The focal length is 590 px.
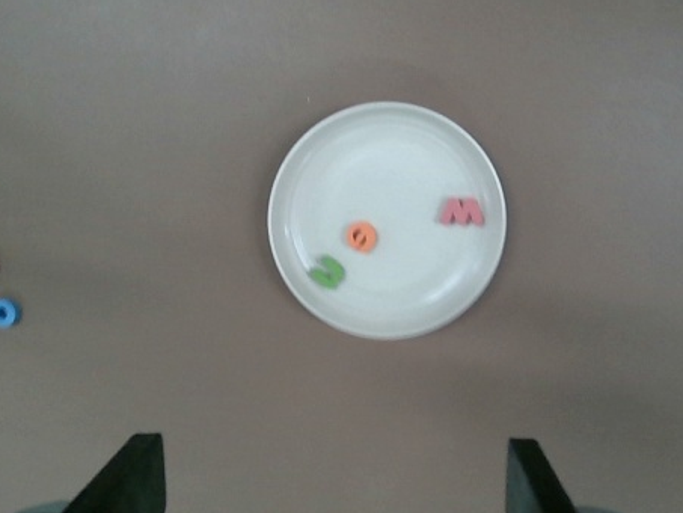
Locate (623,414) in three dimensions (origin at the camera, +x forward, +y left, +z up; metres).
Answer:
(0.528, -0.262, -0.146)

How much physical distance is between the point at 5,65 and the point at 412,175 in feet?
1.189

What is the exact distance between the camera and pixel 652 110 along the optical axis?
47.2 centimetres

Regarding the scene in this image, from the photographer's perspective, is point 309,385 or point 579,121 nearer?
point 579,121

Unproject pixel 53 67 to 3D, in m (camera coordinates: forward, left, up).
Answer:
(0.508, 0.246, 0.163)

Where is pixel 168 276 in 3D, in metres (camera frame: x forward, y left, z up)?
(0.538, 0.155, -0.018)

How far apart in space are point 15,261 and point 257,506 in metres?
0.321

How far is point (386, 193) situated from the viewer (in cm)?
49.9

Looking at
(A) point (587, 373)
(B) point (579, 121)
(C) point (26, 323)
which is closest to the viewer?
(B) point (579, 121)

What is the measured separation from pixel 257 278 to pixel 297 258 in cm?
4.5

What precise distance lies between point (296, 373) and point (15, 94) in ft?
1.138

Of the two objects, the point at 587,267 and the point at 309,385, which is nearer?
the point at 587,267

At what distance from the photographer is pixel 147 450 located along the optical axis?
143 mm

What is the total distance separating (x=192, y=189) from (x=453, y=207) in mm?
228

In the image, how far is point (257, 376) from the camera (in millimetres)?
551

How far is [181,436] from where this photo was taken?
22.45 inches

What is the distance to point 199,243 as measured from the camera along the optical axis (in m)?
0.529

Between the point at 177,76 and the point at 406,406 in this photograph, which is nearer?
the point at 177,76

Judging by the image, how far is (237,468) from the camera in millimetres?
572

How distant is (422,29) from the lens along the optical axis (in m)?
0.475

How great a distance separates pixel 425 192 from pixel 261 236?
15.0 centimetres

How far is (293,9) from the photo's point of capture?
0.481 metres

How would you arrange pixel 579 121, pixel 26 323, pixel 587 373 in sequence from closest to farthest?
pixel 579 121
pixel 587 373
pixel 26 323
